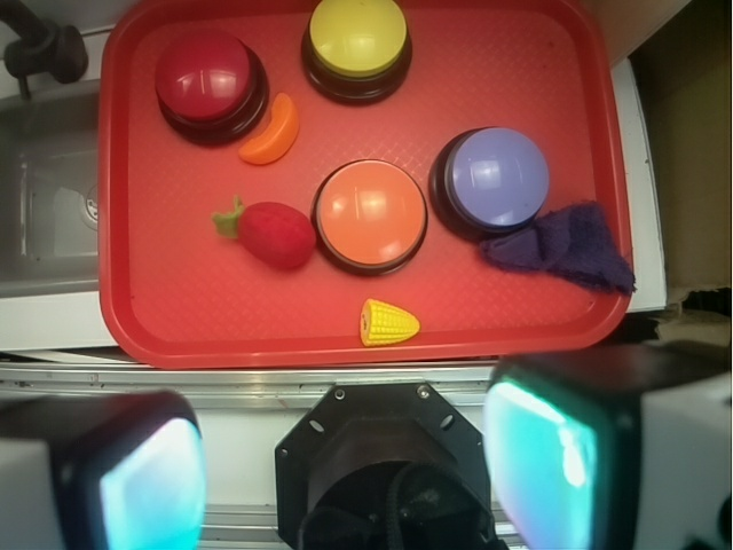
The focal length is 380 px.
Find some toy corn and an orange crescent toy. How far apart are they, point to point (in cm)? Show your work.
Toy corn: pixel (388, 323), depth ~ 26.6 cm
Orange crescent toy: pixel (272, 133), depth ~ 27.3 cm
Offset in the image plane ~ 16.1 cm
Depth offset = 27.3 - 26.6 = 0.7 cm
Total distance = sqrt(offset in the image plane**2 + depth offset**2) = sqrt(16.1**2 + 0.7**2) = 16.1 cm
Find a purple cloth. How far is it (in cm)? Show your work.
Pixel: (562, 246)
Opposite edges: (555, 275), (570, 206)
Size in the image = sqrt((570 - 555)**2 + (275 - 206)**2) = 71 px
True size ~ 5.1 cm
Depth = focal length * true size / size in the image = 380 * 5.1 / 71 = 27.3 cm
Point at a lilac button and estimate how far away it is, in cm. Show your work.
Pixel: (497, 177)
Opposite edges: (444, 179), (549, 179)
Size in the image = 549 - 444 = 105 px
True size ~ 7.2 cm
Depth = focal length * true size / size in the image = 380 * 7.2 / 105 = 26.1 cm
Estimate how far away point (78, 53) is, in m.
0.286
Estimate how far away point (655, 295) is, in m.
0.286
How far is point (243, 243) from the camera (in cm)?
26.1
